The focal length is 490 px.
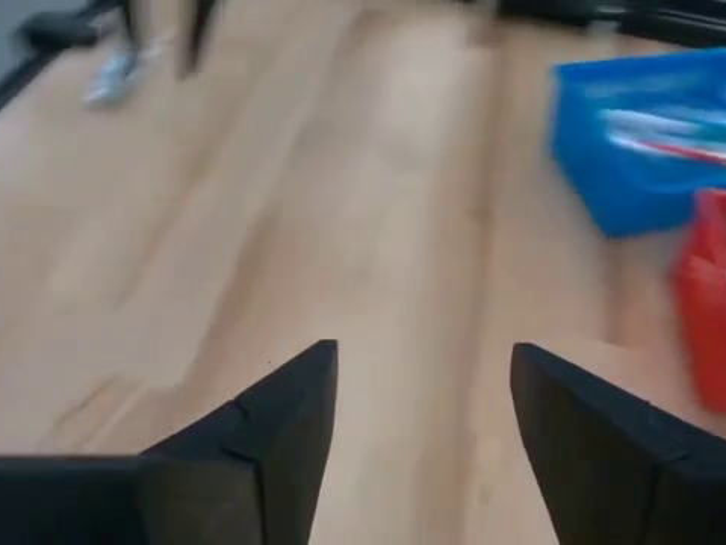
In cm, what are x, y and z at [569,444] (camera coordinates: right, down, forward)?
(3.4, 2.8, 7.8)

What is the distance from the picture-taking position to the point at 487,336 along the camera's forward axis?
0.263 metres

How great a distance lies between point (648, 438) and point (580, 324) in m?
0.223

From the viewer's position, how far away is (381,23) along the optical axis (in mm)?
430

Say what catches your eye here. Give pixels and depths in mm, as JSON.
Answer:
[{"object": "blue basket", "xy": [672, 135], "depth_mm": 292}]

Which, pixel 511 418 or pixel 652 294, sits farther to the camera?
pixel 652 294

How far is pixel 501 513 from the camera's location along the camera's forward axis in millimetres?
214

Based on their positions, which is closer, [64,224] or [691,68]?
[64,224]

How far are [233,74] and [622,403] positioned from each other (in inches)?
14.65

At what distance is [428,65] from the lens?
39.7cm

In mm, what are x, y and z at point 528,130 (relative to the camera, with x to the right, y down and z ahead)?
(123, -105, 359)

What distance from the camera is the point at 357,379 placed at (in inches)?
9.68

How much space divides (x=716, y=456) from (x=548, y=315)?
222mm

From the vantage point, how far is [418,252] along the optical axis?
0.958ft

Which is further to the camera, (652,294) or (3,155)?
(3,155)

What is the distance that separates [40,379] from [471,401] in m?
0.207

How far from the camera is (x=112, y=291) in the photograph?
267mm

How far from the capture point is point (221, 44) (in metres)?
0.398
